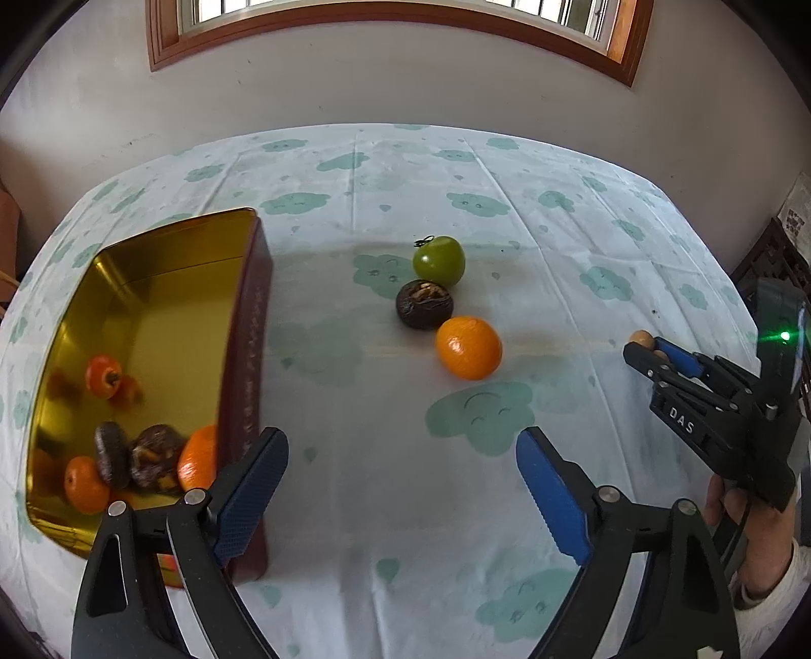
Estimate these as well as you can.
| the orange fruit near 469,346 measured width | 38 mm |
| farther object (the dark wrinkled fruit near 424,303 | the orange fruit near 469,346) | The dark wrinkled fruit |
